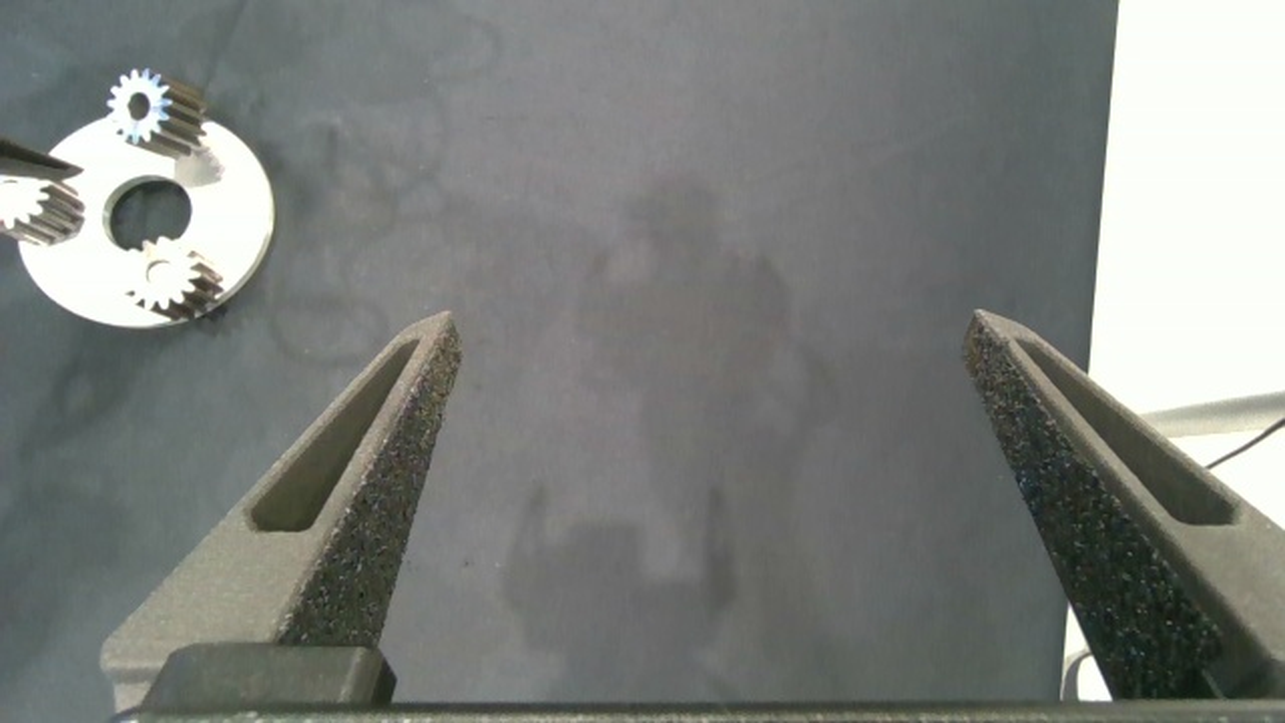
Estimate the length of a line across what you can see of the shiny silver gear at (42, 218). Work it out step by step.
True size: about 3.5 cm
Opposite edges: (42, 181), (42, 244)
Size in pixels = 244 - 181 = 63 px
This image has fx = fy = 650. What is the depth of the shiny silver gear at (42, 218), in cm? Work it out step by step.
Depth = focal length * true size / size in pixels = 650 * 3.5 / 63 = 36.1 cm
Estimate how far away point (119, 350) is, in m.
0.380
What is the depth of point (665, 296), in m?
0.419
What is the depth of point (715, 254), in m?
0.428
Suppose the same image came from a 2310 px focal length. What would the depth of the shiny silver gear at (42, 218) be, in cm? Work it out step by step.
Depth = focal length * true size / size in pixels = 2310 * 3.5 / 63 = 128.3 cm
